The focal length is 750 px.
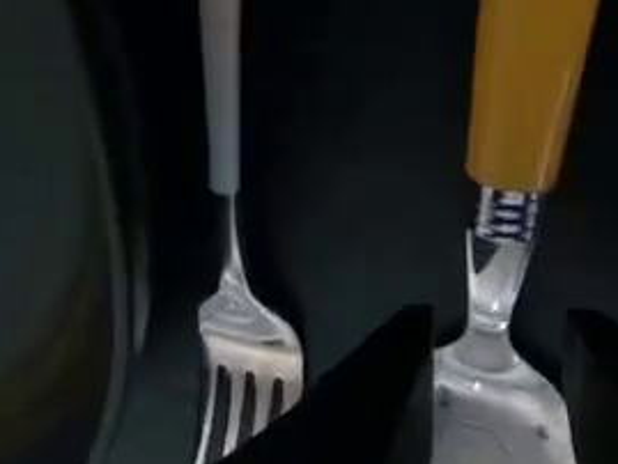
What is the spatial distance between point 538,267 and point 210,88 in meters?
0.06

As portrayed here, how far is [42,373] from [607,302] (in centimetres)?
12.9

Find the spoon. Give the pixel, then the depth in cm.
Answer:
(497, 462), 12.9 cm

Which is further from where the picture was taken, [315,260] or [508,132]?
[315,260]

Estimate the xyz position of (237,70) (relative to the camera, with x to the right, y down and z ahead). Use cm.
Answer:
(-1.0, -2.4, 11.5)

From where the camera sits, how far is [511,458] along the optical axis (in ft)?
0.42

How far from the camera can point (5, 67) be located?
14.0 centimetres

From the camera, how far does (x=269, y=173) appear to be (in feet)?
0.42

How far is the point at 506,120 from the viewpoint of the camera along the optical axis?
0.10 meters

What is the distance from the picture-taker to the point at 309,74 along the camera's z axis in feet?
0.38

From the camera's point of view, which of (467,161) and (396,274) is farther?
(396,274)

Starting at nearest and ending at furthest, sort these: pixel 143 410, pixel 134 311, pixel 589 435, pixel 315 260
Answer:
pixel 589 435 < pixel 315 260 < pixel 134 311 < pixel 143 410

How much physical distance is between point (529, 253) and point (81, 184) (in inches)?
3.33

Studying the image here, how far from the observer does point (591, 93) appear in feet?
0.33

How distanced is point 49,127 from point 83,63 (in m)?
0.02

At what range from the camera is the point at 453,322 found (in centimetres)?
12.8

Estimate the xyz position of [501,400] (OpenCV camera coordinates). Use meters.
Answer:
(0.034, 0.030, 0.127)

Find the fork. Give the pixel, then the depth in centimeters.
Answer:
[246, 380], 14.5 centimeters

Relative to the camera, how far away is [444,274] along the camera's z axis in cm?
12.5
